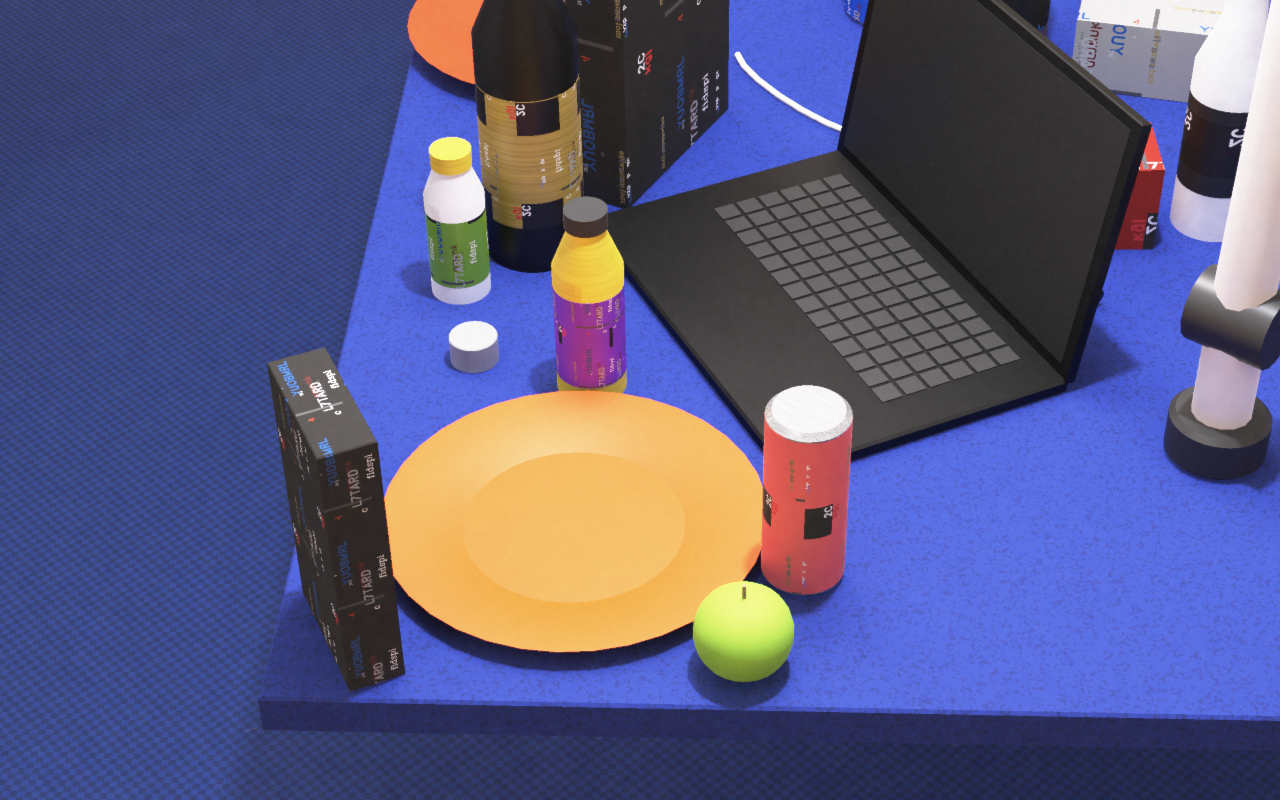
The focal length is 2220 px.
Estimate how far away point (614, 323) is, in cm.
151.8
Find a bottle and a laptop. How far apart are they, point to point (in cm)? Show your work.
Bottle: at (456, 225), depth ≈ 160.4 cm
Laptop: at (907, 234), depth ≈ 168.8 cm
Gap across the image ≈ 33.6 cm
Depth gap = 168.8 - 160.4 = 8.4 cm
Distance = sqrt(gap across the image^2 + depth gap^2) = sqrt(33.6^2 + 8.4^2) = 34.6 cm
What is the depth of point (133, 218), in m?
3.190
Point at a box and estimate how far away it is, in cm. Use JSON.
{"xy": [1144, 44], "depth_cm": 182.7}
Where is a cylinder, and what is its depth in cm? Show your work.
Position in the image: (474, 347)
Edges: (474, 321), (474, 372)
Size in the image = 372 - 321 = 51 px
Real size ≈ 3.8 cm
Distance from the camera = focal length * real size / size in the image = 2220 * 3.8 / 51 = 165.4 cm
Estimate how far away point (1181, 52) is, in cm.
182.2
